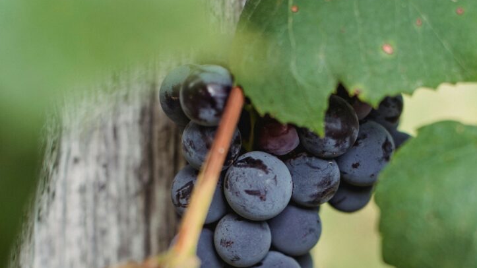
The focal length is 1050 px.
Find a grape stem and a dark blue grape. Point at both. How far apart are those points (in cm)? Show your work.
Grape stem: pixel (198, 209), depth ~ 23.5 cm
Dark blue grape: pixel (257, 185), depth ~ 25.7 cm
Gap across the image ~ 1.4 cm
Depth gap = 25.7 - 23.5 = 2.2 cm
Straight-line distance = sqrt(gap across the image**2 + depth gap**2) = sqrt(1.4**2 + 2.2**2) = 2.6 cm
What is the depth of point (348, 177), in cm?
28.1
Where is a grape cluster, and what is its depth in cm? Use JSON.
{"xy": [271, 187], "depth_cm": 25.8}
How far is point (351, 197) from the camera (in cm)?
29.1
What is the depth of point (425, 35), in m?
0.250
